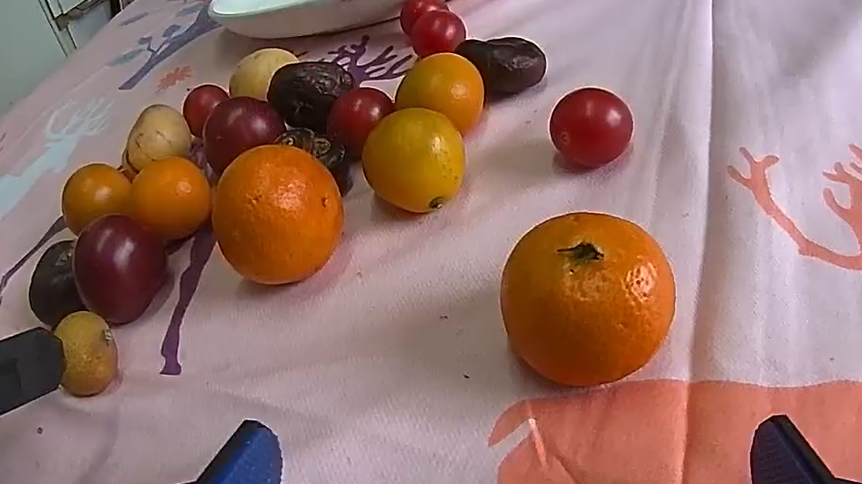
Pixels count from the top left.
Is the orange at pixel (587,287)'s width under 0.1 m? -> Yep.
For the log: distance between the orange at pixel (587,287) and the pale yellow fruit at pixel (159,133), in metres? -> Approximately 0.228 m.
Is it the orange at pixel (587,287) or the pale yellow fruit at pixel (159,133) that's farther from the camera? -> The pale yellow fruit.
